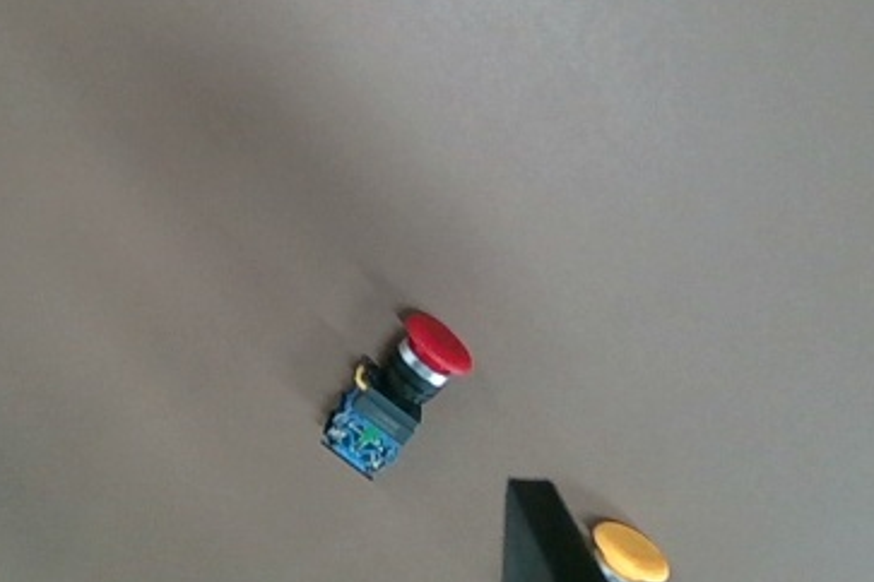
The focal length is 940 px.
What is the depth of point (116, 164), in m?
0.465
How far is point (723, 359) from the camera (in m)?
0.455
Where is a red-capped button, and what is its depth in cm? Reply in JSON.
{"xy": [444, 352], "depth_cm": 44.5}
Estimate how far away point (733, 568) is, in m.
0.473
